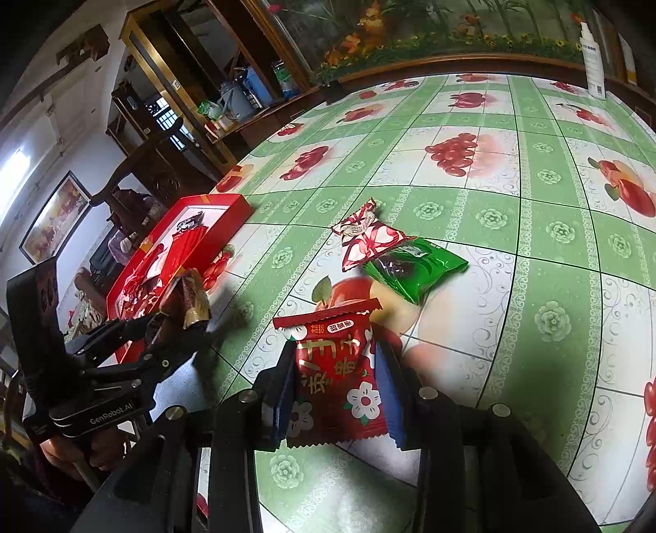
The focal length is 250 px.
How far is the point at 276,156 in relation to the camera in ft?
1.397

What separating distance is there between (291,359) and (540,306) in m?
0.127

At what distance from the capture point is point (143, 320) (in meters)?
0.179

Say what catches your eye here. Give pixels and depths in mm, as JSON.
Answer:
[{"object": "red flowered snack packet", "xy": [338, 381], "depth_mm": 103}, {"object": "box", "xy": [230, 213], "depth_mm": 280}, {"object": "green packet", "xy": [414, 267], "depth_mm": 128}, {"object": "red-and-white candy packet", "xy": [365, 238], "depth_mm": 154}, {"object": "dark chair", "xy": [156, 164], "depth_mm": 638}]

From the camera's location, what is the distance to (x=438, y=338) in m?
0.119

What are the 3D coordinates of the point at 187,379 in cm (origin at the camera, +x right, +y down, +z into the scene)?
(-12.8, 8.4, 18.0)

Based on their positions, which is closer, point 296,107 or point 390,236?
point 390,236

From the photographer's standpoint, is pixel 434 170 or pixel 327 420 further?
pixel 434 170

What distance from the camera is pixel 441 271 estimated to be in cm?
12.6

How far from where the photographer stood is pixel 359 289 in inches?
6.28

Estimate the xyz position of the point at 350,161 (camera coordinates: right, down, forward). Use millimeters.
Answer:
(19, -143, 275)

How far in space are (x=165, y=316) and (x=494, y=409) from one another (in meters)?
0.202

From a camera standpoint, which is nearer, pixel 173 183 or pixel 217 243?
pixel 217 243

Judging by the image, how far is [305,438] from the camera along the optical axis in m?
0.096

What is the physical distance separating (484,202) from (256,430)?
0.191 m

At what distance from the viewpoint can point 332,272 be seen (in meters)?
0.179

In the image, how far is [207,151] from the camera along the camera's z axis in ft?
6.421

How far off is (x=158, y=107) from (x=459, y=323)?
5.611m
